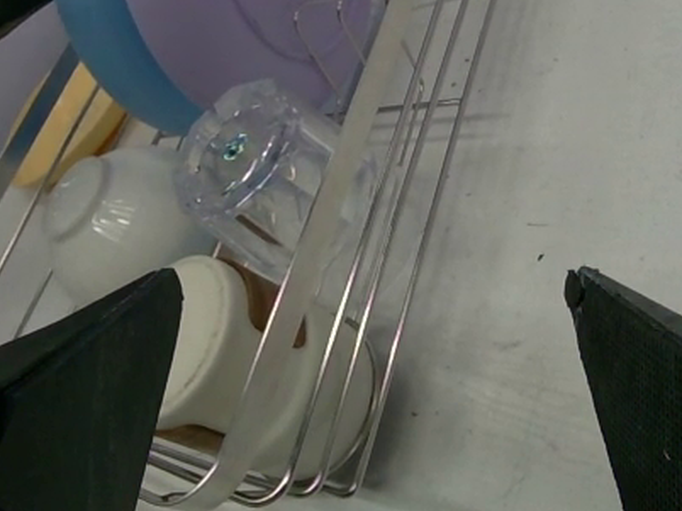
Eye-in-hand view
1. From the middle of the image, which direction, right or left, should a sideways sweep go so that it meets the blue plate at pixel x=89, y=0 on its way to the border? Format: JSON
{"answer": "left"}
2. A crop window starts centred on the image; to bring it closer to the white bowl at pixel x=116, y=223, should it slide right or left? Format: JSON
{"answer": "left"}
